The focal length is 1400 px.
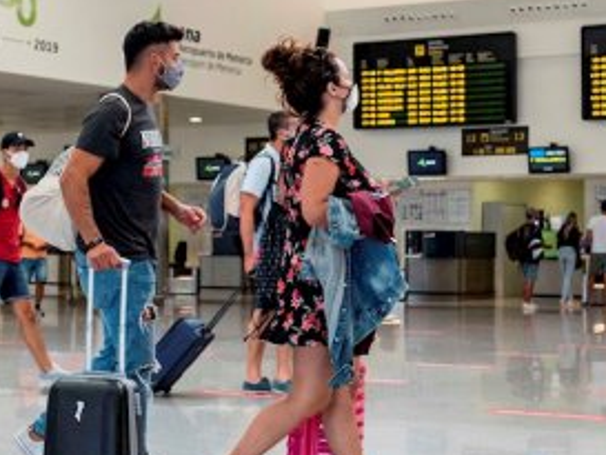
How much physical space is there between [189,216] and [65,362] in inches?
247

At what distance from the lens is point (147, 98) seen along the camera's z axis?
542 centimetres

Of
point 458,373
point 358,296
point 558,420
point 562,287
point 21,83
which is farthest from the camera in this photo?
point 562,287

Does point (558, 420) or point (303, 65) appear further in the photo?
point (558, 420)

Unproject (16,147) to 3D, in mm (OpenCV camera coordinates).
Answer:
(-1829, -512, 8968)

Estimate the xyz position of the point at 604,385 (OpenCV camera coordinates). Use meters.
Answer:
(2.15, 1.12, 9.95)

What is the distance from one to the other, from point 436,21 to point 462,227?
4514 mm

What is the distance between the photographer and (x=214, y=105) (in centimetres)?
2265

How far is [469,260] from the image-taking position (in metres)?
26.2

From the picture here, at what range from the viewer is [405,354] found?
503 inches

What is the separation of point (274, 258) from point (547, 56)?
60.7ft

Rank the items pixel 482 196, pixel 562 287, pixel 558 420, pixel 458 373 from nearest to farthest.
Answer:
1. pixel 558 420
2. pixel 458 373
3. pixel 562 287
4. pixel 482 196

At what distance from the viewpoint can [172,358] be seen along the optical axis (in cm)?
894

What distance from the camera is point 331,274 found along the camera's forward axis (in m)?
4.81

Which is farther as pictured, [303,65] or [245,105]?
[245,105]

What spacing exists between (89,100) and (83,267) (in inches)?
669

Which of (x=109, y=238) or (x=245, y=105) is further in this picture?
(x=245, y=105)

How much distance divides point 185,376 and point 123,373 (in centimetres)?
517

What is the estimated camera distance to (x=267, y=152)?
799 cm

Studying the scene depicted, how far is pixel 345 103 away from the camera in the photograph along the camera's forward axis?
5.11 m

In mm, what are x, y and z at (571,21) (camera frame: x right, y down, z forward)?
(4381, -3366, 22639)

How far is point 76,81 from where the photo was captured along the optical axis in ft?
63.1

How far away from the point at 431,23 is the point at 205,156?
555 centimetres
